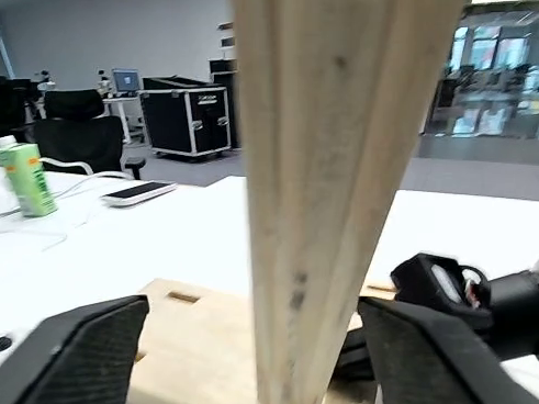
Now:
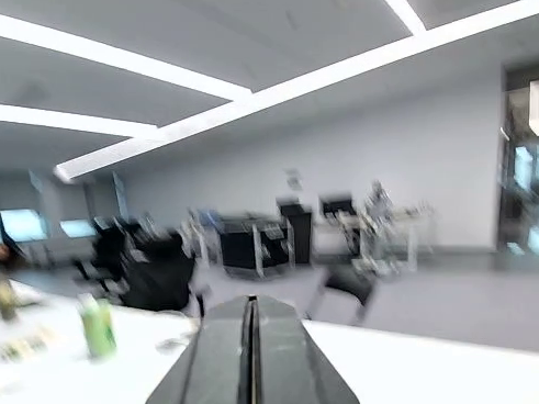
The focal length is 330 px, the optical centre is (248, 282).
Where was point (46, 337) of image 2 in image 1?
out of view
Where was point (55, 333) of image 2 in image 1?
out of view
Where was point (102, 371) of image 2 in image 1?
[48, 227]
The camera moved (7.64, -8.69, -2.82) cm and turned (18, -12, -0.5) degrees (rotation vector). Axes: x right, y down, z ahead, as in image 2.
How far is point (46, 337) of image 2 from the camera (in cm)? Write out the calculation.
Same point in image 1: out of view, so can't triangulate
Estimated depth ≈ 94.8 cm
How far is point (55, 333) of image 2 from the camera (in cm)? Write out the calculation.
Same point in image 1: out of view, so can't triangulate
Estimated depth ≈ 98.7 cm
